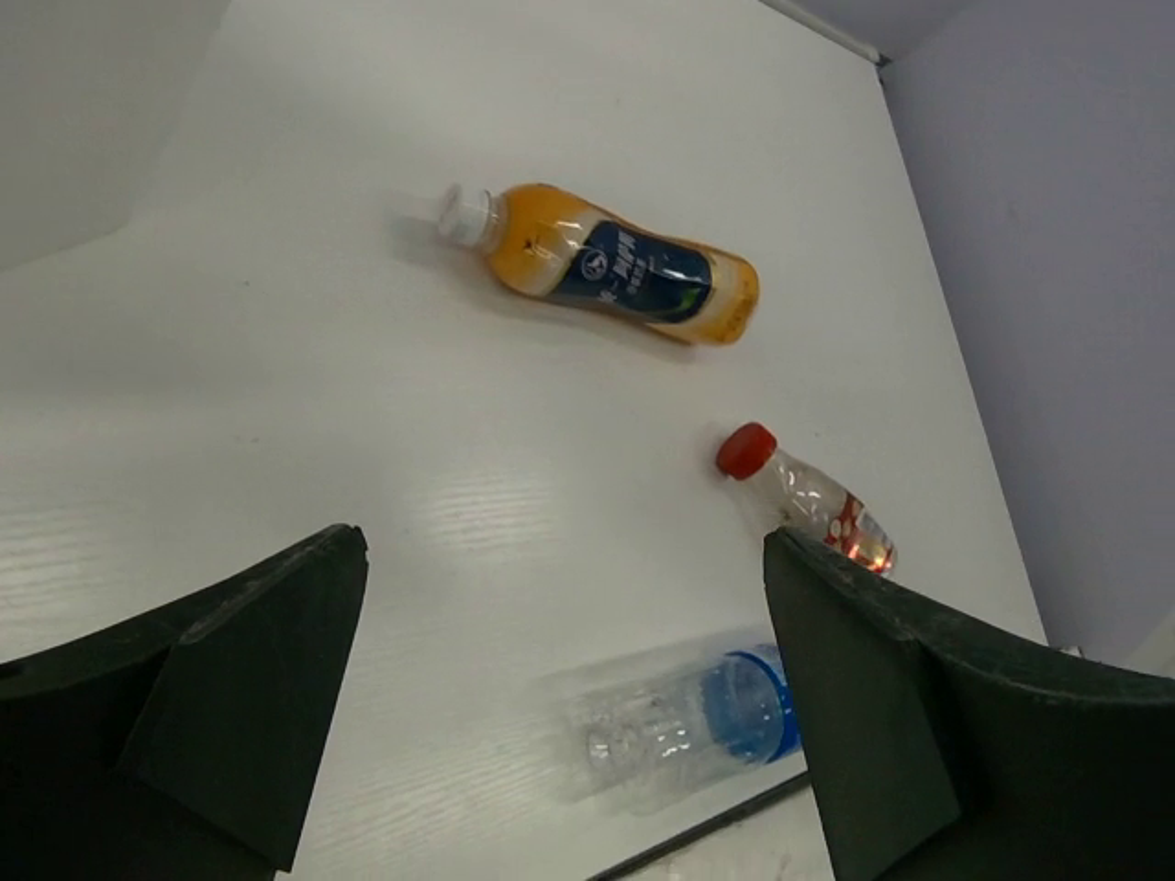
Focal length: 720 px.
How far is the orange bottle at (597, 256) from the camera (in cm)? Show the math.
Real size ≈ 5.8 cm
Edges: (581, 307), (612, 213)
Size in pixels = √((612 − 581)² + (307 − 213)²) = 99 px
Distance from the camera = focal length × real size / size in pixels = 720 × 5.8 / 99 = 42.2 cm
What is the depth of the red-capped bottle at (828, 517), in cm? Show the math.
Real size ≈ 15.1 cm
Edges: (727, 441), (892, 566)
Size in pixels = √((892 − 727)² + (566 − 441)²) = 207 px
Distance from the camera = focal length × real size / size in pixels = 720 × 15.1 / 207 = 52.5 cm
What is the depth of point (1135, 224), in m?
0.71
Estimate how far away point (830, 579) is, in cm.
10.7
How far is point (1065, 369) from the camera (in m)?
0.76
